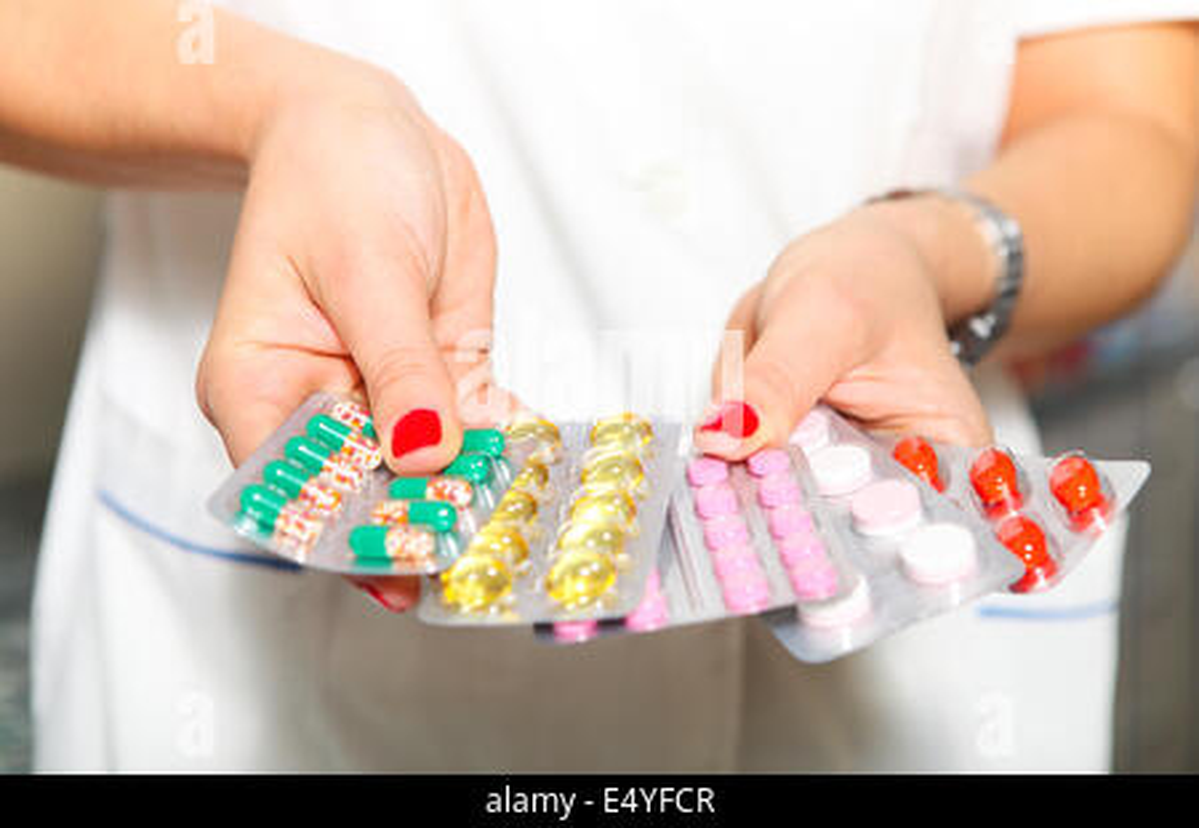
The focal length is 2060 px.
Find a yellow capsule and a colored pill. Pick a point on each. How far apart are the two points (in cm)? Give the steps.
Yellow capsule: at (590, 539), depth ≈ 43.2 cm
Colored pill: at (416, 515), depth ≈ 43.7 cm
Offset in the image plane ≈ 3.7 cm
Depth offset = 43.7 − 43.2 = 0.5 cm
Straight-line distance = √(offset in the image plane² + depth offset²) = √(3.7² + 0.5²) = 3.7 cm
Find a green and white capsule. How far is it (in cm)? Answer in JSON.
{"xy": [281, 517], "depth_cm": 43.0}
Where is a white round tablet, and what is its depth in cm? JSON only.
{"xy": [939, 555], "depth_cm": 42.0}
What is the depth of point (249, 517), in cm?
42.7
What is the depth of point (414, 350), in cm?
44.9
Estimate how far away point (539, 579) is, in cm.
42.9
